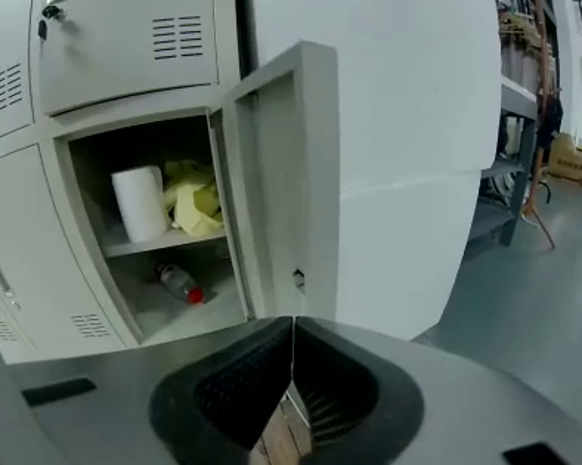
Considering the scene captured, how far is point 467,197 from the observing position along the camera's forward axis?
0.419 metres

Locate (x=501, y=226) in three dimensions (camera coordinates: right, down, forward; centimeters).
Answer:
(114.0, -1.0, 92.7)

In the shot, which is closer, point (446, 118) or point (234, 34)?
point (234, 34)

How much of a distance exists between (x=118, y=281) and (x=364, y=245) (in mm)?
536

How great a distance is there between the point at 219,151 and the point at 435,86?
1.214 ft

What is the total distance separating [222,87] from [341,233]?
0.938 ft

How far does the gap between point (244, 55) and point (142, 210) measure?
316 mm

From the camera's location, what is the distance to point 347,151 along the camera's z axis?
0.303 meters

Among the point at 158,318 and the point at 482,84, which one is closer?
the point at 482,84

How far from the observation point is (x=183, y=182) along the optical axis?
425mm

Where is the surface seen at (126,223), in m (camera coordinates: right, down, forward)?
(-0.314, -0.012, 0.373)

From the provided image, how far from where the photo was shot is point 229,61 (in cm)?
25.8

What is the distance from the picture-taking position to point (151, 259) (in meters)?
0.602

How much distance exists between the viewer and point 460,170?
14.84 inches

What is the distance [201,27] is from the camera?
224 mm

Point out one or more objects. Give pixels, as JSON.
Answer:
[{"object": "open pale-grey metal locker door", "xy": [281, 188]}]

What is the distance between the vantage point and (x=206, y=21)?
22.2 cm

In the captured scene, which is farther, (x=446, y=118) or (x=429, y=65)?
(x=446, y=118)
